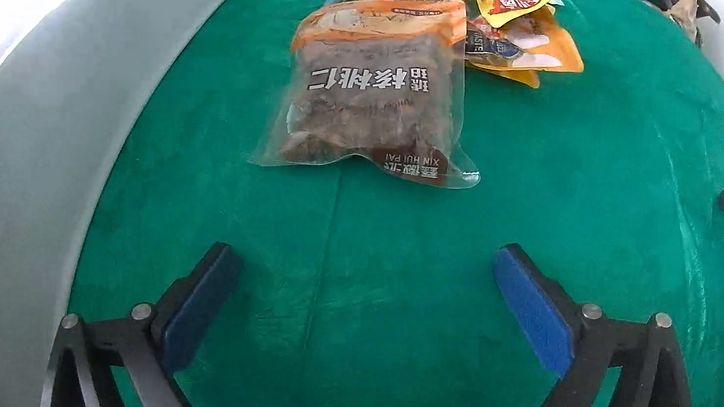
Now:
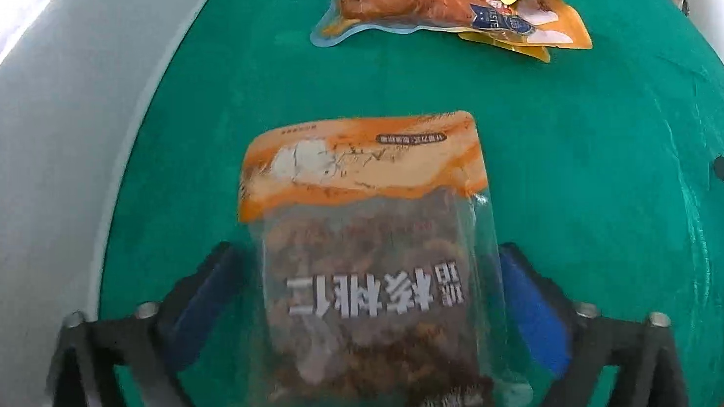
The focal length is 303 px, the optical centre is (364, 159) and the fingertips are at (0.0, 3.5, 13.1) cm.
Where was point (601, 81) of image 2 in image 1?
[597, 109]
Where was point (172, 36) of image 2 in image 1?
[174, 44]
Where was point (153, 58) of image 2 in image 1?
[152, 64]
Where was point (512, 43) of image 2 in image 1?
[497, 68]
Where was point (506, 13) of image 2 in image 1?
[493, 37]
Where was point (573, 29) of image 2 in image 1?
[564, 53]
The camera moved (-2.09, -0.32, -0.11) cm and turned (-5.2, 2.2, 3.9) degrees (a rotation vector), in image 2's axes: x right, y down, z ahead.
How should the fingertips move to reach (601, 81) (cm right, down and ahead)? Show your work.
In image 1: (597, 109)
Lens distortion: too large to triangulate
Depth ≈ 16.3 cm
Right of the camera ≈ 17.0 cm
Down from the camera ≈ -5.7 cm
From the fingertips = (right, down, depth) − fingertips = (17.0, -5.7, 16.3) − (0.0, 3.5, 13.1) = (17.0, -9.2, 3.2) cm
Between the fingers? no
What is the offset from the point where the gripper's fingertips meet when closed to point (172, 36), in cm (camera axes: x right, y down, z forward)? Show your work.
In image 1: (174, 44)
Lens distortion: too large to triangulate
Depth ≈ 16.9 cm
Right of the camera ≈ -13.6 cm
Down from the camera ≈ -8.7 cm
From the fingertips = (right, down, depth) − fingertips = (-13.6, -8.7, 16.9) − (0.0, 3.5, 13.1) = (-13.6, -12.2, 3.8) cm
Between the fingers? no
